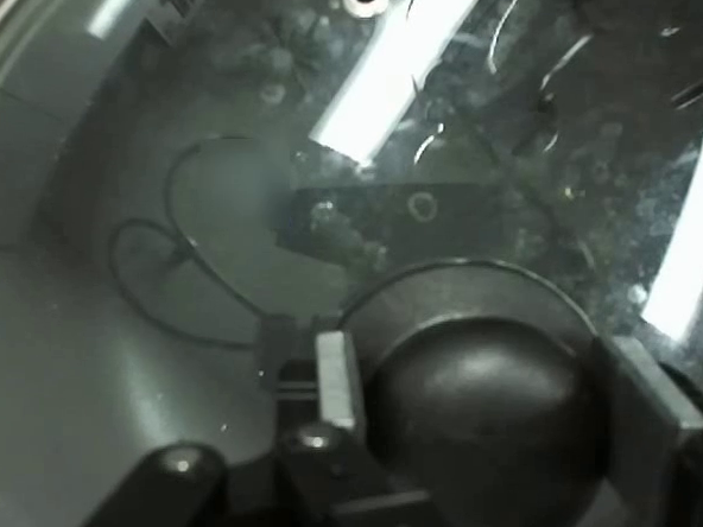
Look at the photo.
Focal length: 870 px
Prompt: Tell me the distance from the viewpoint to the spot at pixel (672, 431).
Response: That's 136 millimetres.

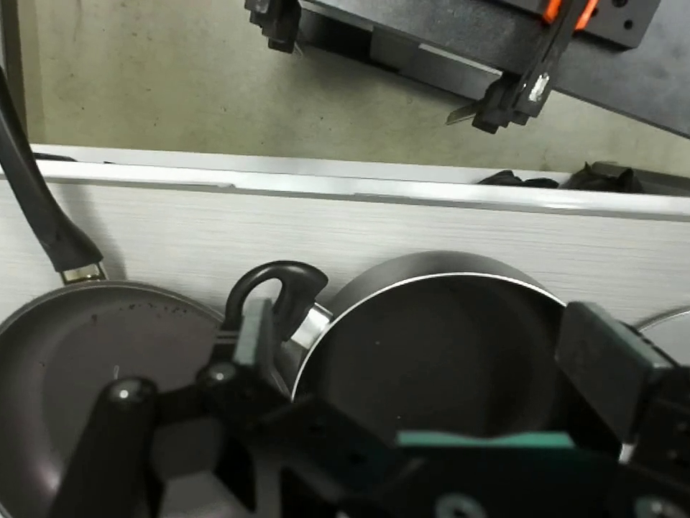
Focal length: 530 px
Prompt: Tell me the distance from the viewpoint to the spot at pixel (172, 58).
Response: That's 1344 millimetres.

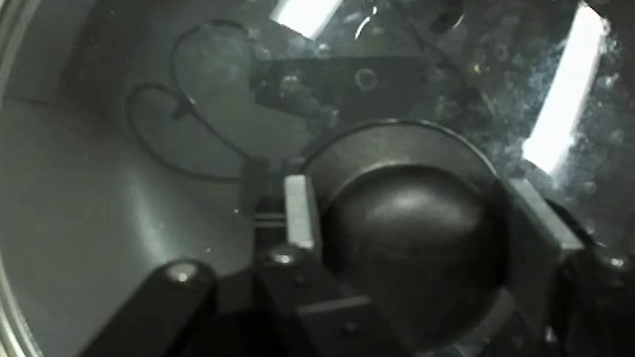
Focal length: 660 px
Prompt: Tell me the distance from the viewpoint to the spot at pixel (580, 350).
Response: That's 123 millimetres.

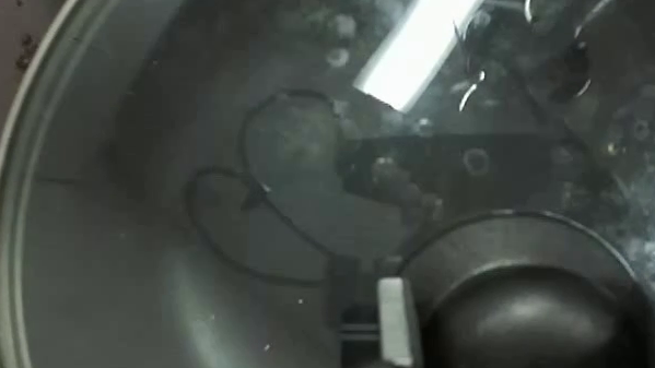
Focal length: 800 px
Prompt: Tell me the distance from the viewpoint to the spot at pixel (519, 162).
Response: That's 195 millimetres.

